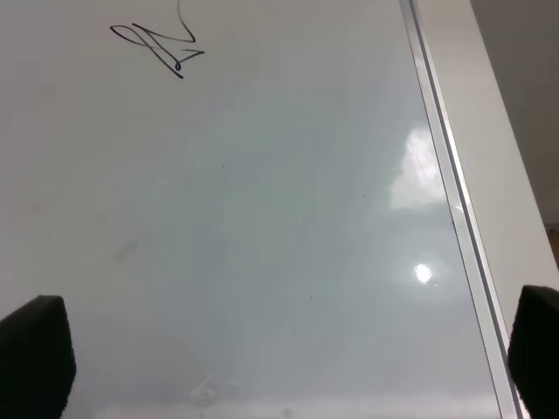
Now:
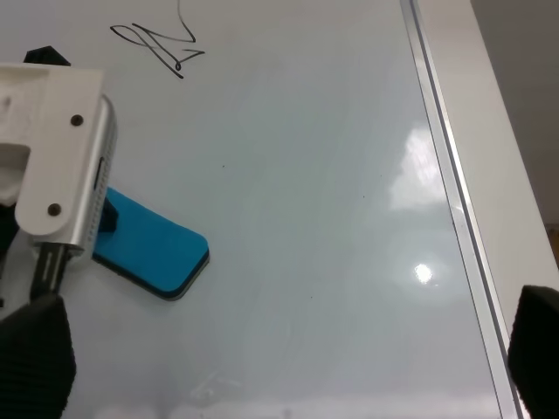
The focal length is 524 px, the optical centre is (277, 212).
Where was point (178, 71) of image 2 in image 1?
[178, 71]
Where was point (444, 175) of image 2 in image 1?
[443, 175]
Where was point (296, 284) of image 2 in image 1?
[295, 283]
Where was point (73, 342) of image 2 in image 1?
on the gripper
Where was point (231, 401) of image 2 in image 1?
[229, 401]
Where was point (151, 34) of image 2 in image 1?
[151, 34]
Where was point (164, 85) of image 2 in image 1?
[163, 85]
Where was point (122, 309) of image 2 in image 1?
[120, 308]
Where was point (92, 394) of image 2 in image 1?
[89, 394]
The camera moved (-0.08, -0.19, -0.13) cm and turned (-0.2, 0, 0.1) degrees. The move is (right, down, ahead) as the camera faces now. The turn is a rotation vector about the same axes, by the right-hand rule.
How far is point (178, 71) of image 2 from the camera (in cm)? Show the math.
Match in image 1: (178, 71)
Lens distortion: small
Without the rotation = (178, 71) rotated by (0.2, 0, -0.1) degrees = (178, 69)
Disparity in y = 69 − 71 = -2 px, too small to triangulate
Depth ≈ 51.6 cm
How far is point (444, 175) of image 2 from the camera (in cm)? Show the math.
Match in image 1: (443, 175)
Lens distortion: small
Without the rotation = (443, 175) rotated by (0.2, 0, -0.1) degrees = (443, 173)
Disparity in y = 173 − 175 = -2 px, too small to triangulate
Depth ≈ 47.1 cm
